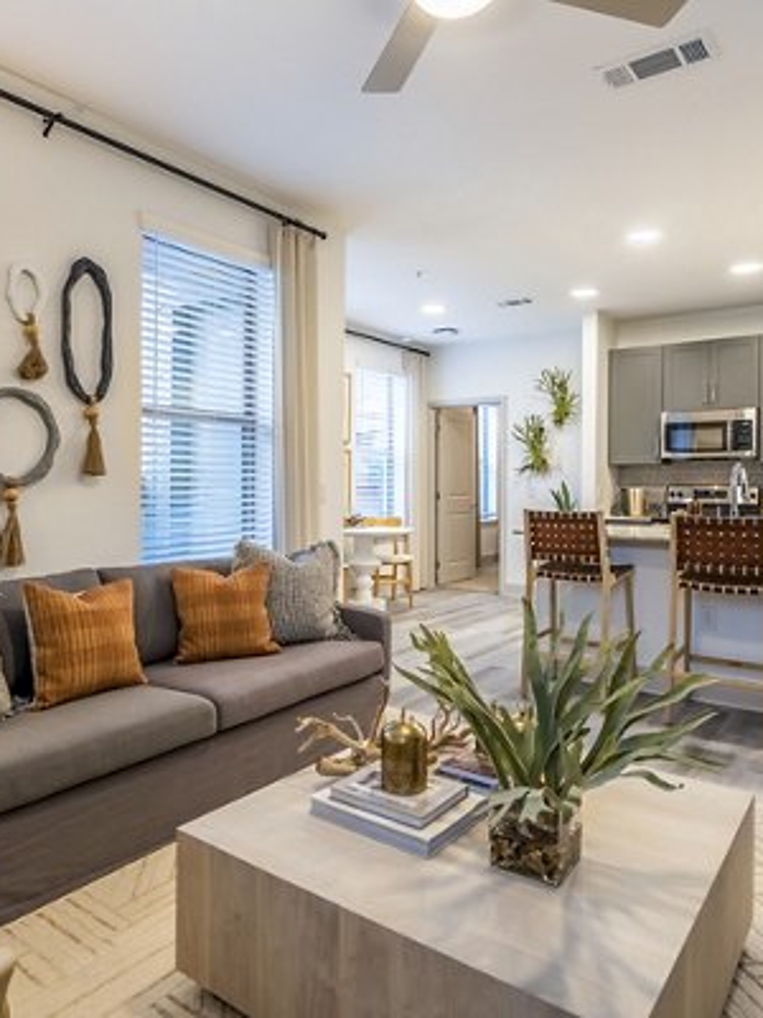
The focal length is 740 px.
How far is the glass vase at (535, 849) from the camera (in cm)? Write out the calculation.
Endpoints: (489, 848), (582, 848)
True size ≈ 18.3 cm
Size in the image = 582 - 489 = 93 px
Distance from the camera = focal length × true size / size in the image = 740 × 18.3 / 93 = 145.6 cm
